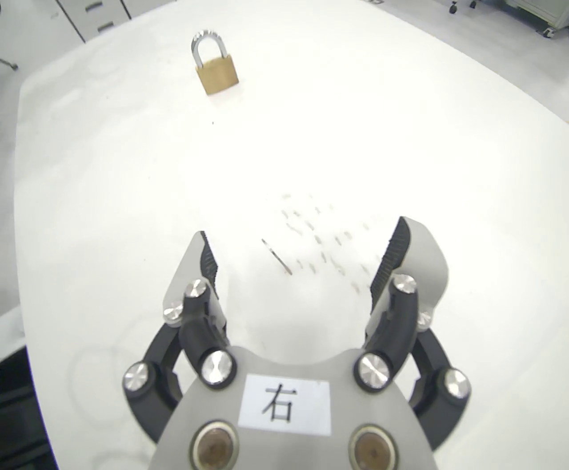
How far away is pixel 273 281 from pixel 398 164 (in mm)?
157

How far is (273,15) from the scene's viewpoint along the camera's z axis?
348 millimetres

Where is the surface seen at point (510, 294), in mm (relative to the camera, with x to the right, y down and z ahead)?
(162, 53, 146)

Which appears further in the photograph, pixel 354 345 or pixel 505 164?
pixel 505 164

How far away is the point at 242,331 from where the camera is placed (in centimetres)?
15.3

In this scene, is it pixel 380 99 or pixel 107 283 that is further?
pixel 380 99

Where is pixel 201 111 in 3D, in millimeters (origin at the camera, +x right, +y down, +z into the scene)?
(-108, -139, 259)

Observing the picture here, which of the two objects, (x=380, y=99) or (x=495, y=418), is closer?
(x=495, y=418)

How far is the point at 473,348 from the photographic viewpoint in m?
0.14

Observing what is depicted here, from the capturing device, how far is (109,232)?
0.20 m

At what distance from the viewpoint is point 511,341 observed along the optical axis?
13.4cm

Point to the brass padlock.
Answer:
[216,67]

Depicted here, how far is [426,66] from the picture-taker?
0.865ft

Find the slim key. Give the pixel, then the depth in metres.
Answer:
(277, 257), 0.173 metres

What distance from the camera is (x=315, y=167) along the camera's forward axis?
0.21 m

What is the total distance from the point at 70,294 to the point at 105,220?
74 mm

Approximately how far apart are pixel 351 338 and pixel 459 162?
0.19 meters

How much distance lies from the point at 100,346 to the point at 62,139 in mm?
291

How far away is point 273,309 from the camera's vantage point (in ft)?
0.52
